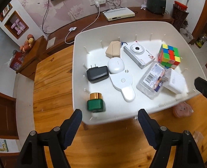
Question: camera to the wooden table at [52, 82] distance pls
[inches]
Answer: 11.5 inches.

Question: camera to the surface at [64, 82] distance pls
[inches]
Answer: 11.0 inches.

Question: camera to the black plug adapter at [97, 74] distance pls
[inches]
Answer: 9.2 inches.

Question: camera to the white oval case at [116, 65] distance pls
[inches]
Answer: 9.3 inches.

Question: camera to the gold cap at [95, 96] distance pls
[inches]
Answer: 8.1 inches.

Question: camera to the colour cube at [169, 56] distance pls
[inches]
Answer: 7.1 inches.

